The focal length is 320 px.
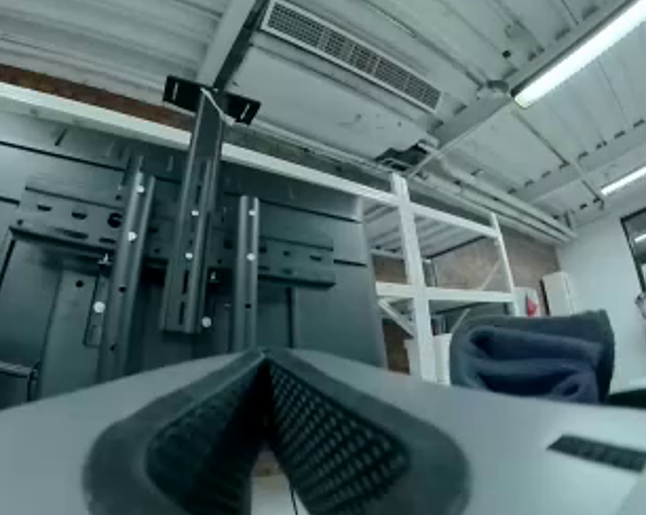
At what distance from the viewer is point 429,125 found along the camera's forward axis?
2.21m

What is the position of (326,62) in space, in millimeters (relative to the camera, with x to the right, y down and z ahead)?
(49, -1033, 1507)

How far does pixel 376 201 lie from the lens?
1.38 metres

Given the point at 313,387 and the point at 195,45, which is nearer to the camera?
the point at 313,387

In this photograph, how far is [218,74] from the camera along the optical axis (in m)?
1.63

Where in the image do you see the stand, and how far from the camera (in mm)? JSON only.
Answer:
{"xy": [197, 250], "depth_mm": 567}

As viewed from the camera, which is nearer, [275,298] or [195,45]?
[275,298]

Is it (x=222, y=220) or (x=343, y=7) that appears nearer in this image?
(x=222, y=220)

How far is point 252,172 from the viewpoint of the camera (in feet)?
2.72

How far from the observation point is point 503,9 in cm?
144.8

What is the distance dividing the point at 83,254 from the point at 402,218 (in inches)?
50.01

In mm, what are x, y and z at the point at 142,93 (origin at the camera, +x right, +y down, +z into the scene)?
(-1082, -976, 1553)

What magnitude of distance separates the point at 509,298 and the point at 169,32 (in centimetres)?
257.7

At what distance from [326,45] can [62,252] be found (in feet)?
4.95

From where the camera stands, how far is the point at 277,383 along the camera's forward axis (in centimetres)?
10.9

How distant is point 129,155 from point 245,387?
2.458ft

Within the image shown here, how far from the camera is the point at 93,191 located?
1.598 feet

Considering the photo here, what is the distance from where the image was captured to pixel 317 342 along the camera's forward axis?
2.460 ft
